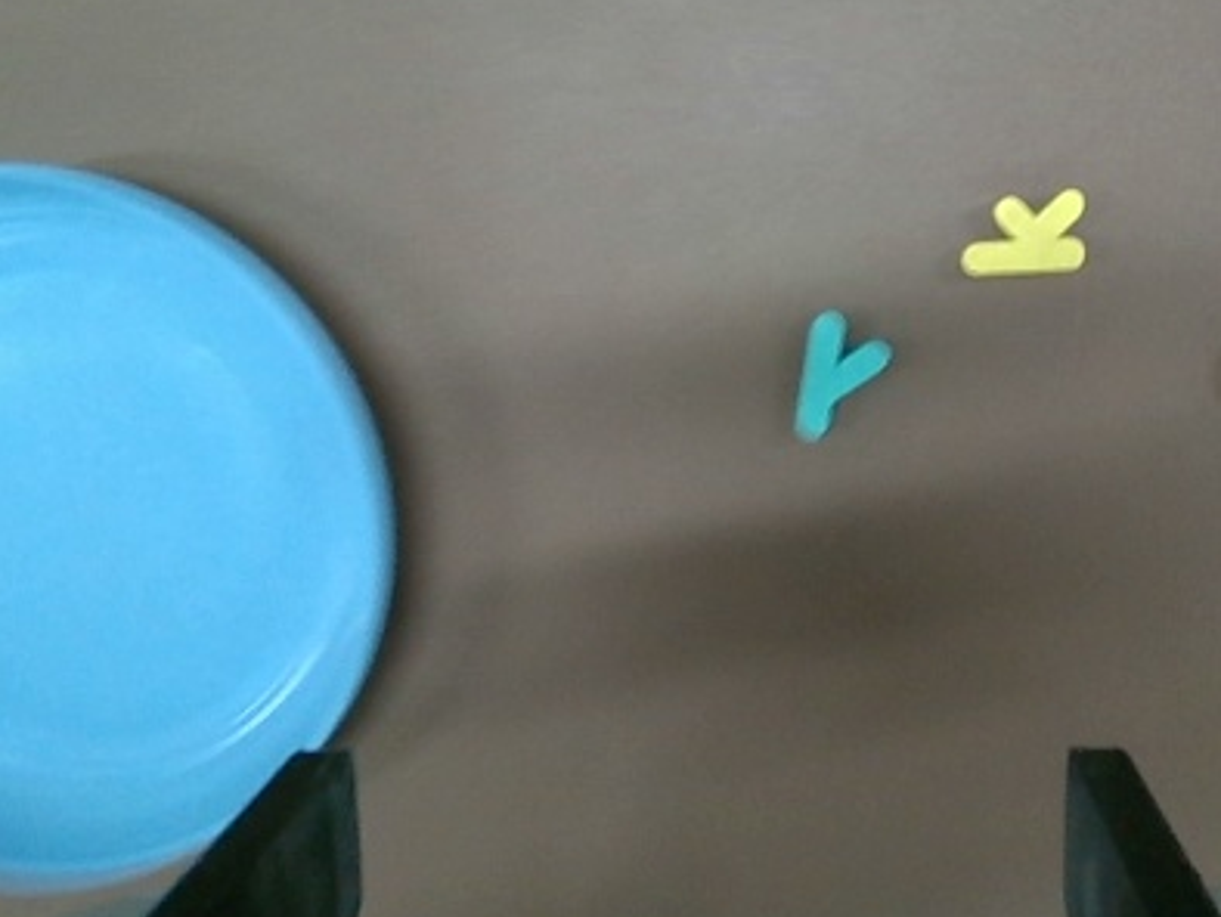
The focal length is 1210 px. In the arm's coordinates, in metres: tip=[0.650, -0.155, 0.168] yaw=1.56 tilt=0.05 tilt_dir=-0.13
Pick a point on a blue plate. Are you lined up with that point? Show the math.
Blue plate: at (94, 531)
Where the gripper would land: (758, 453)
Error right in the image ~ -0.188 m
Error up in the image ~ -0.017 m
Image right, in the arm's axes = (cos(yaw), sin(yaw)) = (cos(1.56), sin(1.56)) = (0.011, 1.000)
Image up, in the arm's axes = (-sin(yaw), cos(yaw)) = (-1.000, 0.011)
Move = error right * image right + error up * image up = -0.188 * (0.011, 1.000) + (-0.017) * (-1.000, 0.011) = (0.015, -0.188) m
Target = tip + move = (0.650, -0.155) + (0.015, -0.188) = (0.665, -0.343) m
Length of the move = sqrt(0.015**2 + (-0.188)**2) = 0.189 m
Lined up (within 0.02 m)? 0.189 >= 0.02, so no
